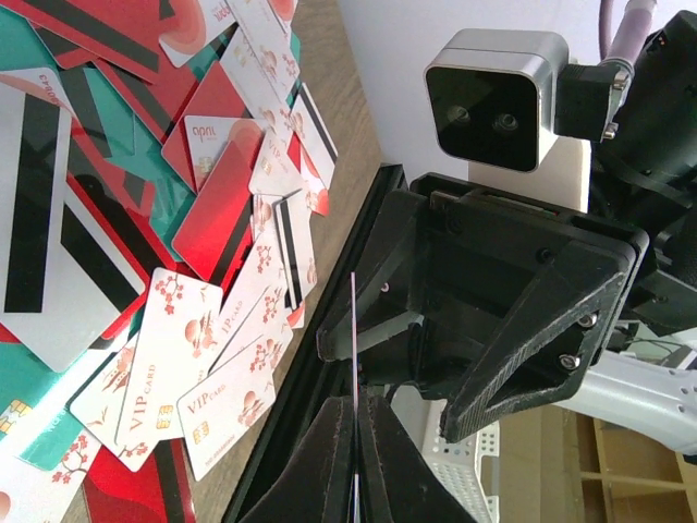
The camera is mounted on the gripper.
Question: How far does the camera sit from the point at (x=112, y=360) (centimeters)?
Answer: 19.5

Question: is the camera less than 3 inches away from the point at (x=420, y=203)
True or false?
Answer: False.

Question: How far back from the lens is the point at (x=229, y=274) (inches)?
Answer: 10.6

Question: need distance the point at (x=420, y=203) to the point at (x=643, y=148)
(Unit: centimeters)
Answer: 10.6

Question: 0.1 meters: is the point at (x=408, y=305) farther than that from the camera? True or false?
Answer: True.

